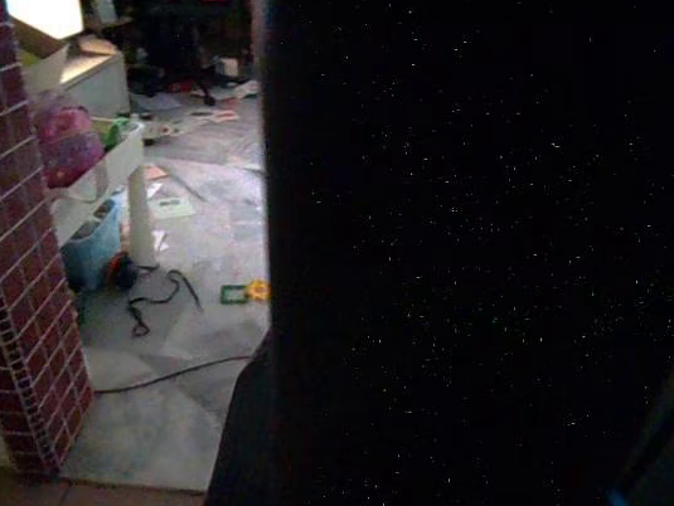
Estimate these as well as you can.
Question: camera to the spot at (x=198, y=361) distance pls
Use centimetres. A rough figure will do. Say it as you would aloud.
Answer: one hundred ten centimetres

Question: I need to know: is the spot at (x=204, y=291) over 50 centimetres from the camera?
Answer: yes

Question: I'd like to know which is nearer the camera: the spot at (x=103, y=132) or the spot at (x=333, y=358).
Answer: the spot at (x=333, y=358)

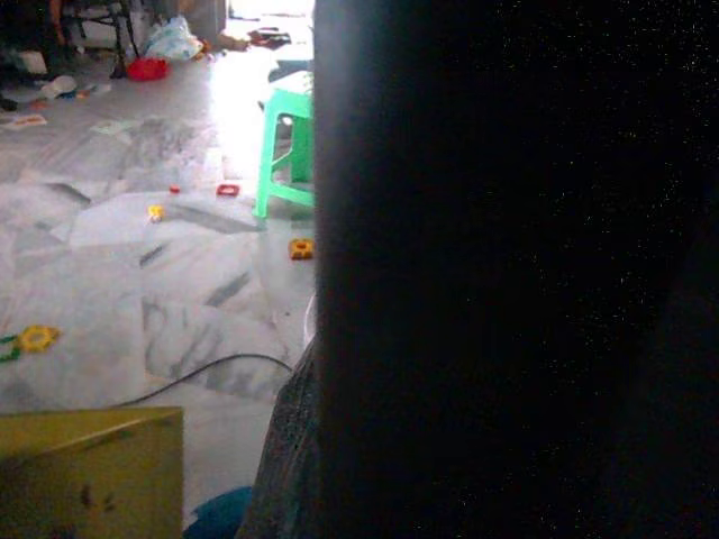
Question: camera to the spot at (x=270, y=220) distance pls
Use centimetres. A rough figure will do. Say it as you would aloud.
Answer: one hundred forty-four centimetres

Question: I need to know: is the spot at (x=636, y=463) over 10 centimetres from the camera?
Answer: no

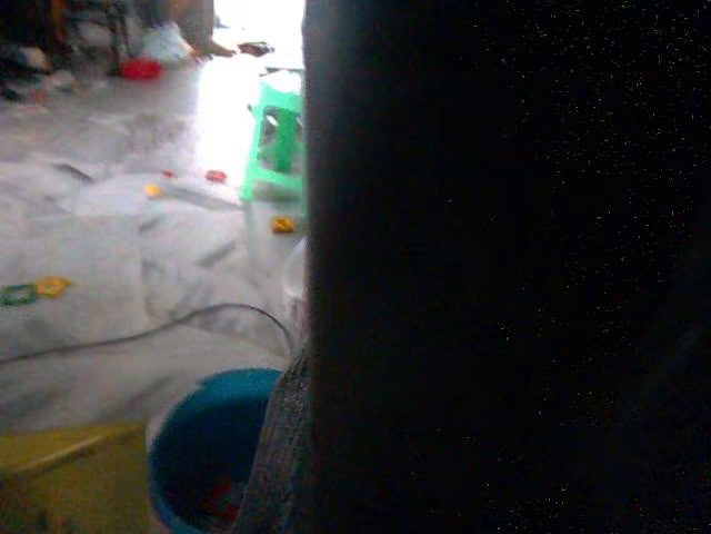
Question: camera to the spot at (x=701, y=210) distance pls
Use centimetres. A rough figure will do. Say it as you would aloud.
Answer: five centimetres

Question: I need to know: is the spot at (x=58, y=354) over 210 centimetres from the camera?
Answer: no

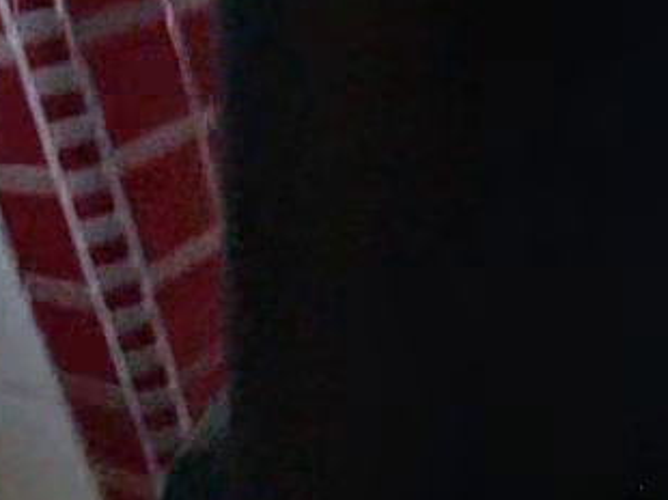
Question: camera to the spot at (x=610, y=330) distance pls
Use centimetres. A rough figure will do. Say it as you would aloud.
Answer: six centimetres

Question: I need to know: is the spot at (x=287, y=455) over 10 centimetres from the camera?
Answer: no

